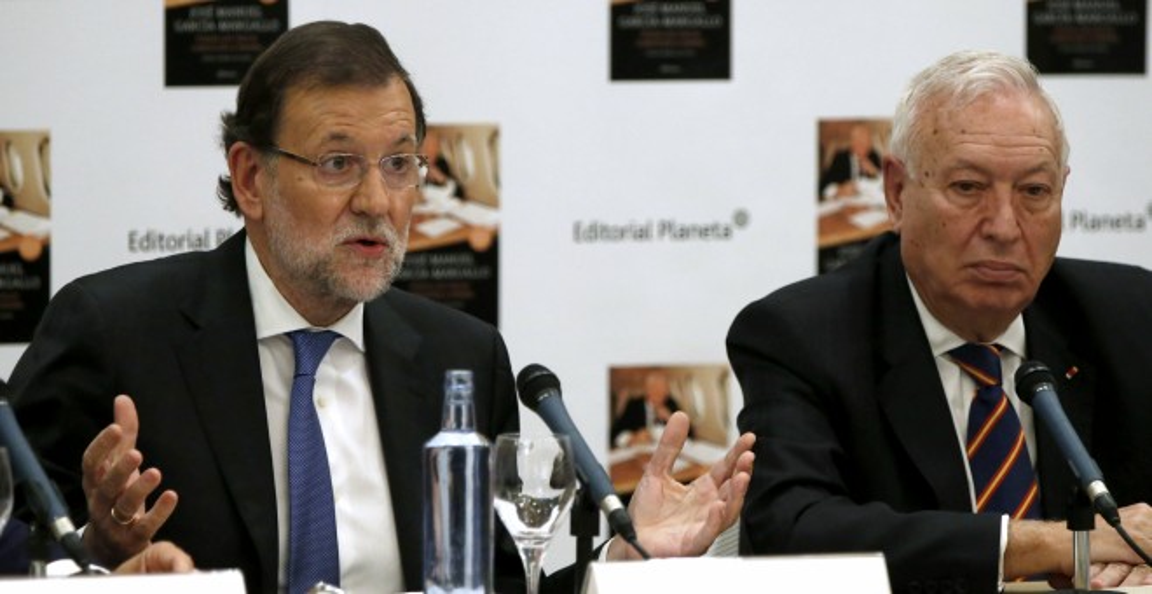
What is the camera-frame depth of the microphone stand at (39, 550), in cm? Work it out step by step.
Opposite edges: (41, 528), (41, 577)
True size across the view ≈ 7.0 cm
Size in pixels = 577 - 528 = 49 px
Focal length ≈ 3780 px
Distance from the camera = focal length * true size / size in pixels = 3780 * 7.0 / 49 = 540.0 cm
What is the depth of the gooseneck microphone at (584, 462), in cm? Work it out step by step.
Opposite edges: (541, 364), (643, 558)
True size across the view ≈ 34.0 cm
Size in pixels = sqrt((643 - 541)^2 + (558 - 364)^2) = 219 px
Distance from the camera = focal length * true size / size in pixels = 3780 * 34.0 / 219 = 586.8 cm
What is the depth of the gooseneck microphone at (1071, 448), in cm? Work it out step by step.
Opposite edges: (1028, 361), (1109, 522)
True size across the view ≈ 29.8 cm
Size in pixels = sqrt((1109 - 1028)^2 + (522 - 361)^2) = 180 px
Distance from the camera = focal length * true size / size in pixels = 3780 * 29.8 / 180 = 625.8 cm
